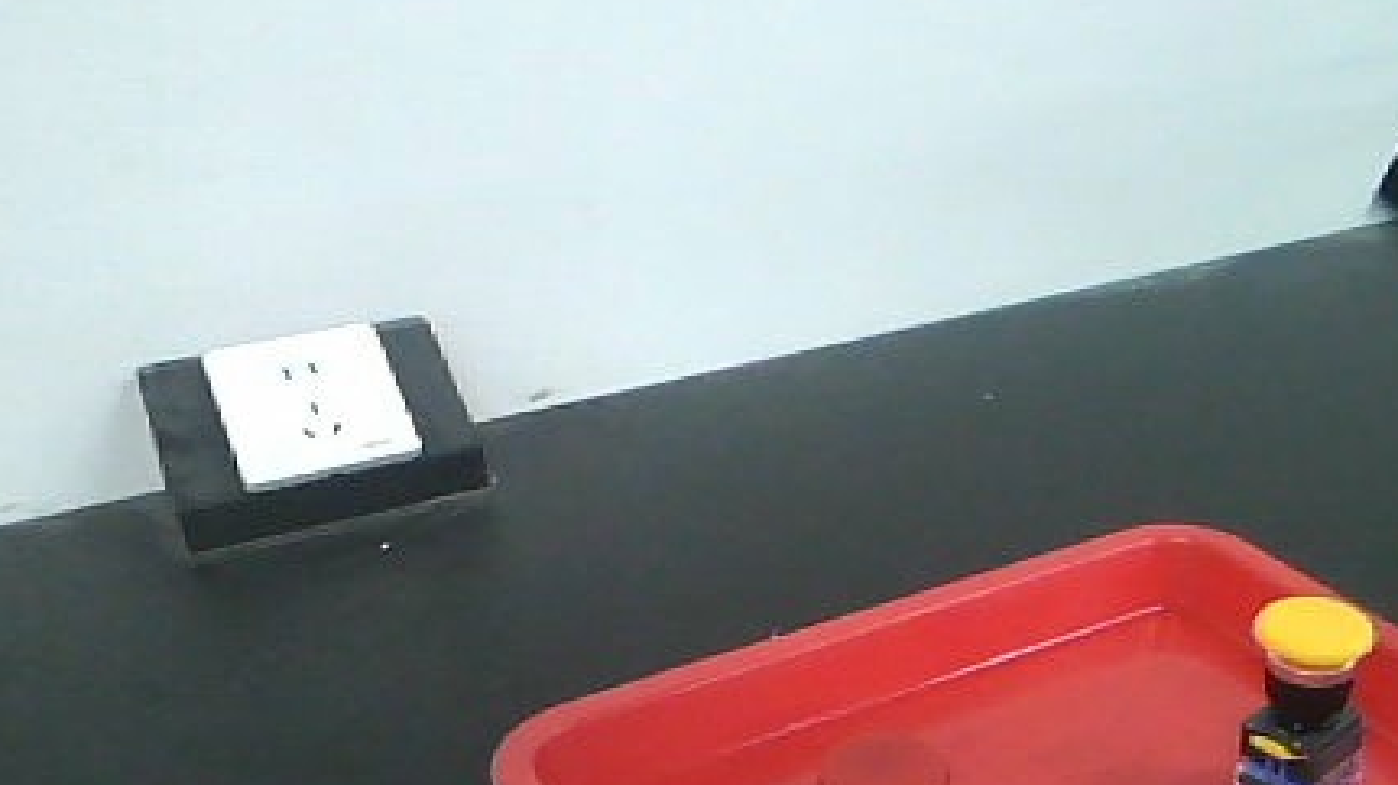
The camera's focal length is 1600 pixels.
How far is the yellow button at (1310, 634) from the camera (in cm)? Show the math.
Real size ≈ 3.8 cm
Edge pixels: (1253, 634), (1373, 634)
Size in the image = 1373 - 1253 = 120 px
Distance from the camera = focal length × real size / size in the image = 1600 × 3.8 / 120 = 50.7 cm
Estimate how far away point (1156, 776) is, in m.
0.583
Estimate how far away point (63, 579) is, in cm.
75.5
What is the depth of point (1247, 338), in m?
0.991
